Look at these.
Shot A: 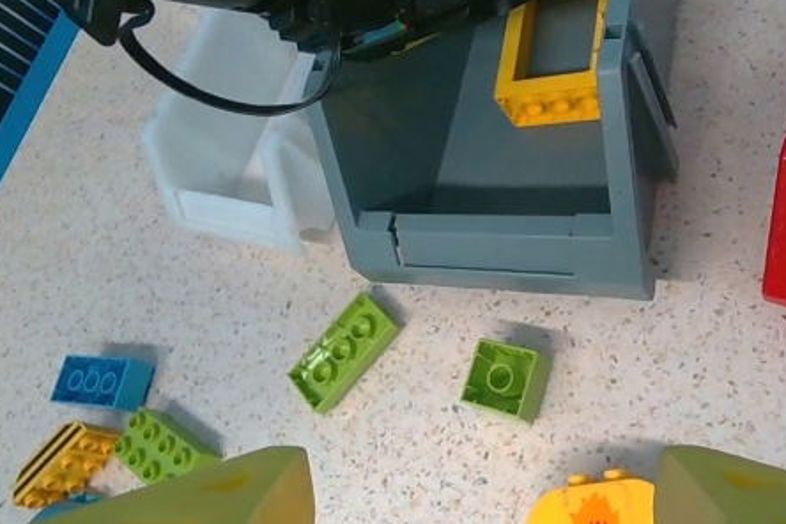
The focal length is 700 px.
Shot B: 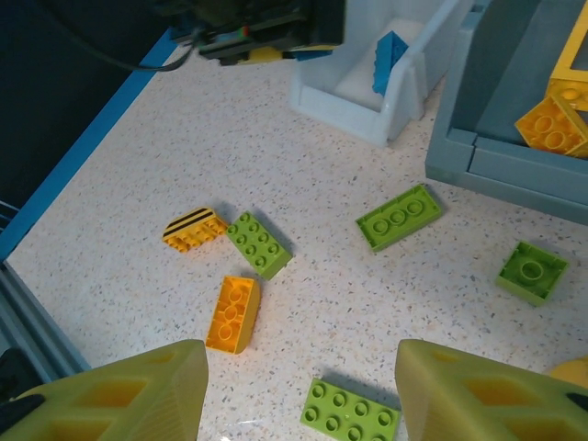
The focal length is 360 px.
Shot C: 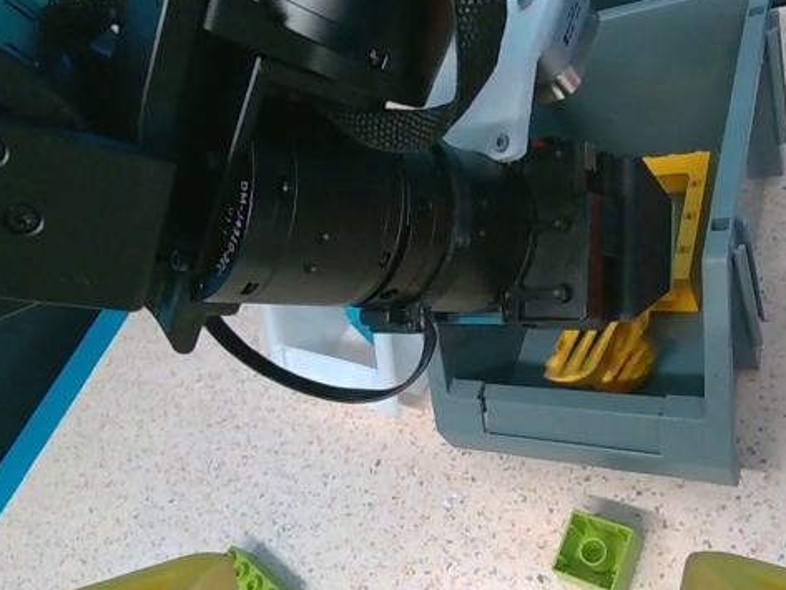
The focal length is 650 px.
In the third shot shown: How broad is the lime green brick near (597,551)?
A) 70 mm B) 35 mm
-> B) 35 mm
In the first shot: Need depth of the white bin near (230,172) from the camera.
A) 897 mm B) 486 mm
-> B) 486 mm
